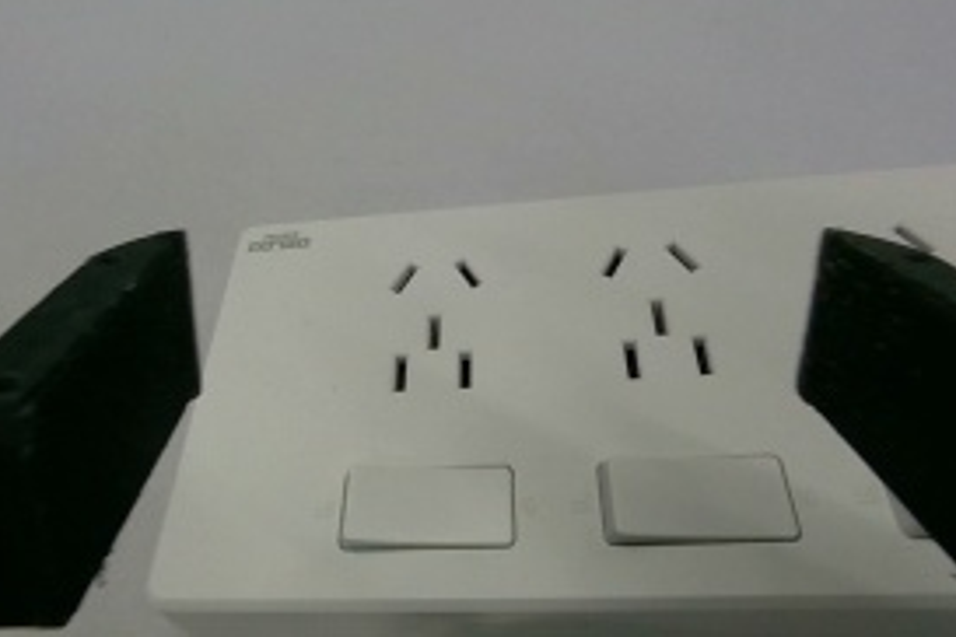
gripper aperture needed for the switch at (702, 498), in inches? About 0.5 in
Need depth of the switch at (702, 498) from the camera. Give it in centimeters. About 12.1 cm
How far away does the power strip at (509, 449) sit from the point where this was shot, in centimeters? About 13.3 cm
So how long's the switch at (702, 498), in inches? About 1.1 in
